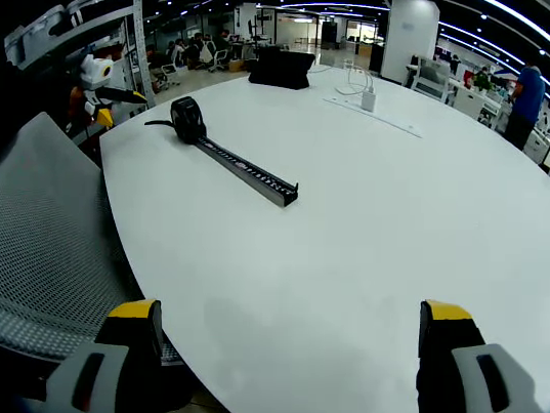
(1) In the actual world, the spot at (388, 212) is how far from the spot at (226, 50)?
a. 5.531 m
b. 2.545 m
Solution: a
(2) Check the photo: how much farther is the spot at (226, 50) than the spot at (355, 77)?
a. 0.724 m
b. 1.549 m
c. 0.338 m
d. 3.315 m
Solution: d
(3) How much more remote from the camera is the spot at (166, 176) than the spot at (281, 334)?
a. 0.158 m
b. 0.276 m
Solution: a
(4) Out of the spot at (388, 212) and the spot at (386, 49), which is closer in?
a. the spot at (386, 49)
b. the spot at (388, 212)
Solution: b
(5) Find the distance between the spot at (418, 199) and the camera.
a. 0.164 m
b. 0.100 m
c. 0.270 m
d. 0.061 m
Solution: c
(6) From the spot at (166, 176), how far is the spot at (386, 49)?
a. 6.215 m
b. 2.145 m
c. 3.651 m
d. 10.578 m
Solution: a
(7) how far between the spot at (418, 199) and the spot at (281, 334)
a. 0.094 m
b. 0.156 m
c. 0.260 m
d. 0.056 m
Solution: c
